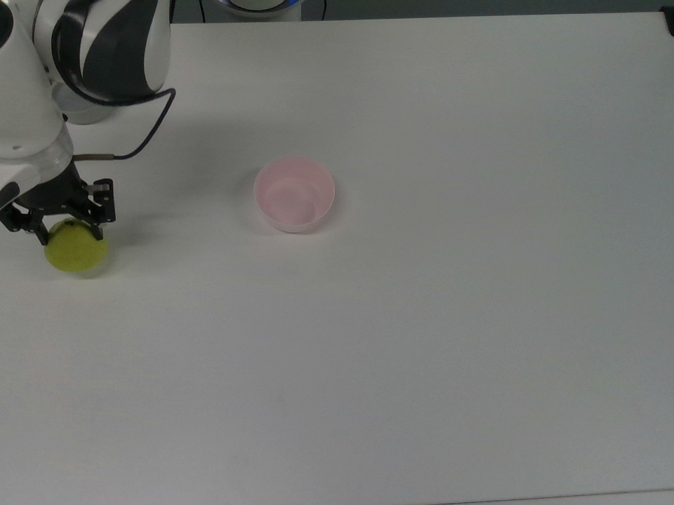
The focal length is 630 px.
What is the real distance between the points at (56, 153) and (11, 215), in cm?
16.3
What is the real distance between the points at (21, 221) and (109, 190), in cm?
12.4
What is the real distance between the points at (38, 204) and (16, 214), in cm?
10.1
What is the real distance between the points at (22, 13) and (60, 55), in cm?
5.0
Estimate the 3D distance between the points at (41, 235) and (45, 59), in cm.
27.5
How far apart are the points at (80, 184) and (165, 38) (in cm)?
21.9
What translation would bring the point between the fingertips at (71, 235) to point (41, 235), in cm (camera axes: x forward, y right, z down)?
-3.1, -2.7, 0.1
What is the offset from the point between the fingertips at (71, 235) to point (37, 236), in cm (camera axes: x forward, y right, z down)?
-3.2, -3.1, 0.3
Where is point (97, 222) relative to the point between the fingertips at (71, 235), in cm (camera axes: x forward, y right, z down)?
-3.8, 4.8, -1.5
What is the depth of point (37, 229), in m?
0.796
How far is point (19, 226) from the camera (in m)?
0.780
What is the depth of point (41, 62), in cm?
57.8
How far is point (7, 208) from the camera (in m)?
0.745
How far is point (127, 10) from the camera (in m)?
0.592
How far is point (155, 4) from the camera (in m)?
0.604
